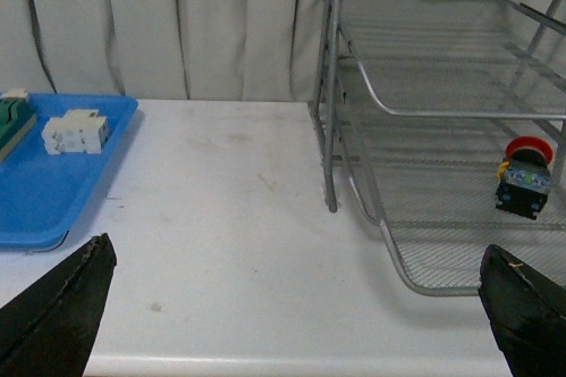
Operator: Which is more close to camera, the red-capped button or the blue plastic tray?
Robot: The red-capped button.
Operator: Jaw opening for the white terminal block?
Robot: 8.8 cm.
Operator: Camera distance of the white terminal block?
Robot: 60.6 cm.
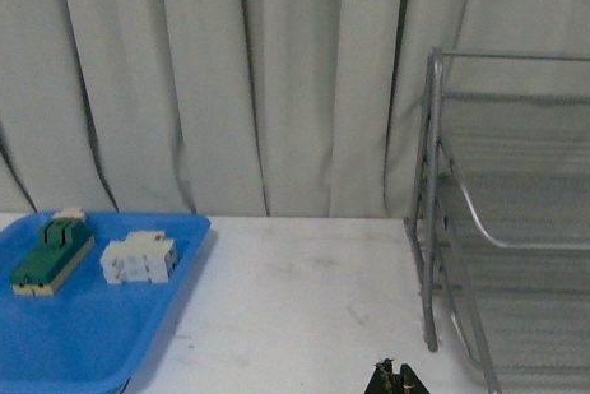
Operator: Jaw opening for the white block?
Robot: 8.6 cm.
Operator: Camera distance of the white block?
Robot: 59.3 cm.
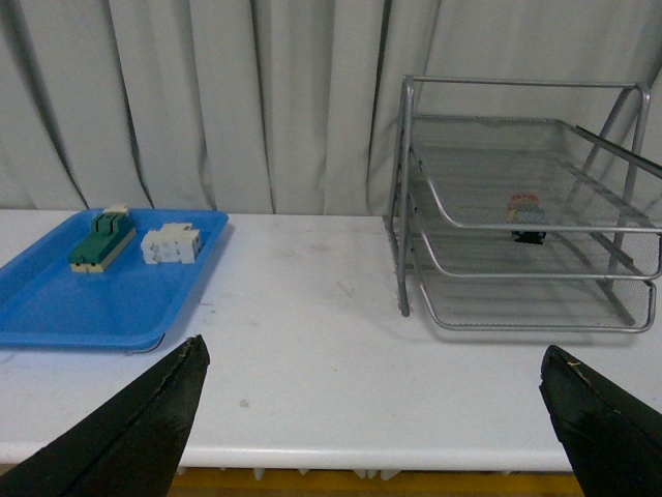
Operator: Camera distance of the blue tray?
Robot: 52.0 cm.
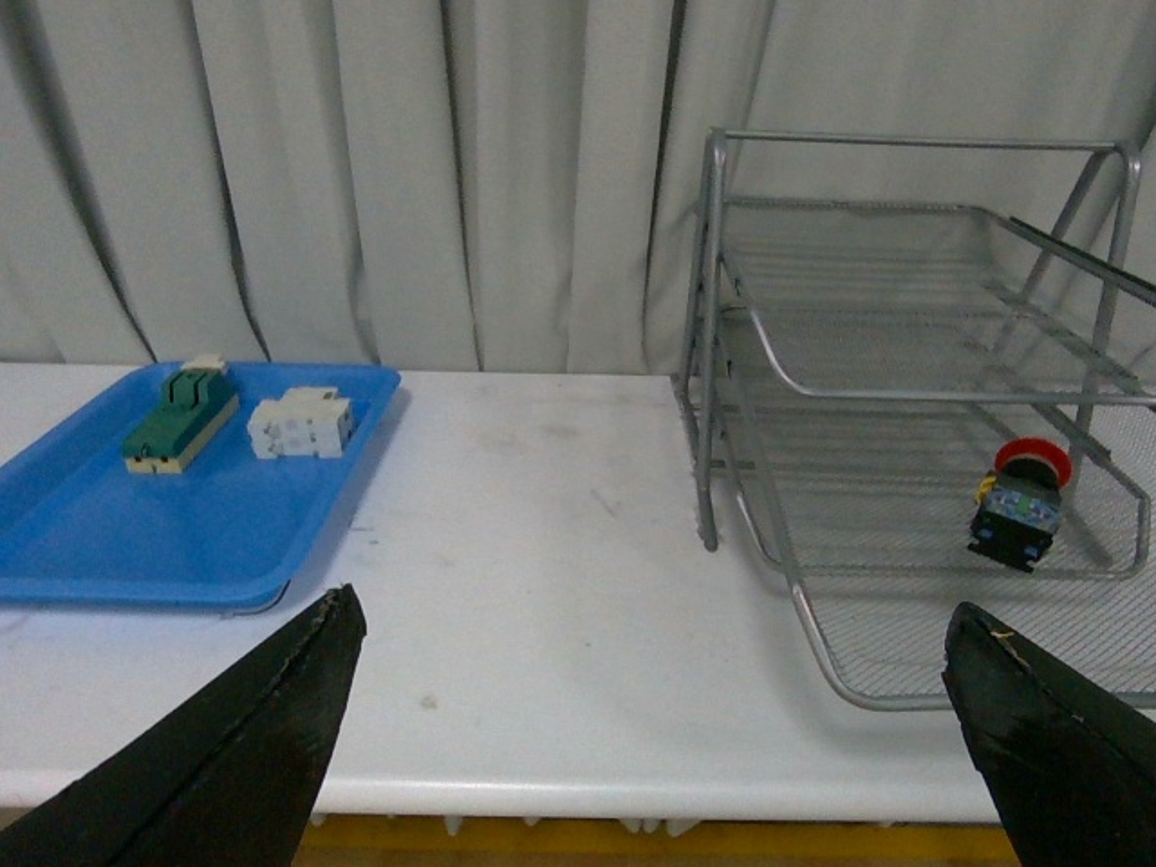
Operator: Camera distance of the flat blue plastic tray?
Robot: 56.9 cm.
